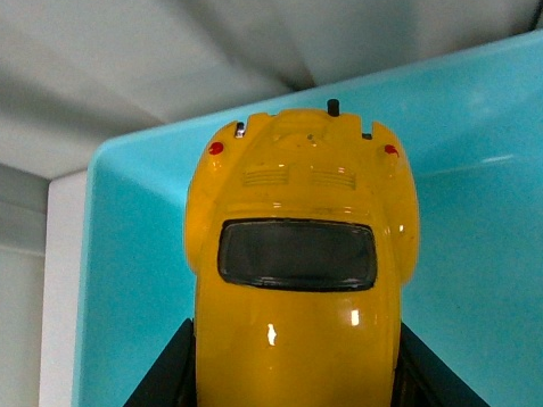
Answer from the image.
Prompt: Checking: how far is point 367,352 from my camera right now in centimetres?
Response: approximately 7.4cm

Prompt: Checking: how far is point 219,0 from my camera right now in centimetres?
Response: approximately 19.4cm

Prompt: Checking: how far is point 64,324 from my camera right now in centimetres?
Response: approximately 33.9cm

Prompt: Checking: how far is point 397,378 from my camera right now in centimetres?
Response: approximately 8.2cm

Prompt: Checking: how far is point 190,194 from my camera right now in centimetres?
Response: approximately 9.1cm

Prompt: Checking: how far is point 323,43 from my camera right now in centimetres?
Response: approximately 23.3cm

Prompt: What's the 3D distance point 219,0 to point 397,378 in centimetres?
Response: approximately 16.8cm

